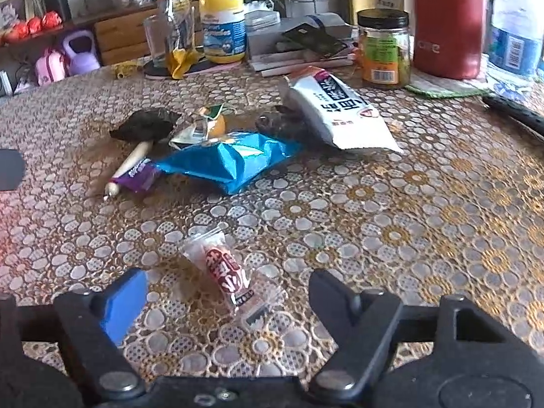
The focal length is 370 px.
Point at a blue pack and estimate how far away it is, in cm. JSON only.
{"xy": [229, 161], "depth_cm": 23.5}
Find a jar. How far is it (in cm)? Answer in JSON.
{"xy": [383, 26], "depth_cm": 34.4}
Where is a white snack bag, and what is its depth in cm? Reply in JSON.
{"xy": [344, 120], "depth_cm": 25.6}
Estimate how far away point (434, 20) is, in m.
0.366
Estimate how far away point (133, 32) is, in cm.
149.2
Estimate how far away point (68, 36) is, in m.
1.515
